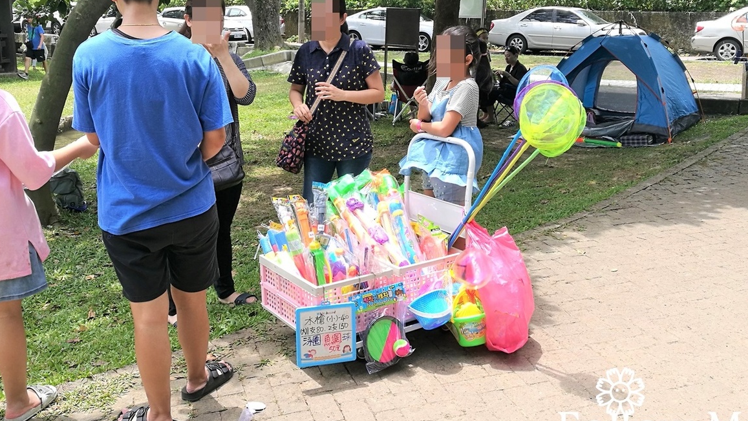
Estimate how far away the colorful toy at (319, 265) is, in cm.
331.4
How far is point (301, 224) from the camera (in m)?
3.58
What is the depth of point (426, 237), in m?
3.63
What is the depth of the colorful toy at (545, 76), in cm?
343.2
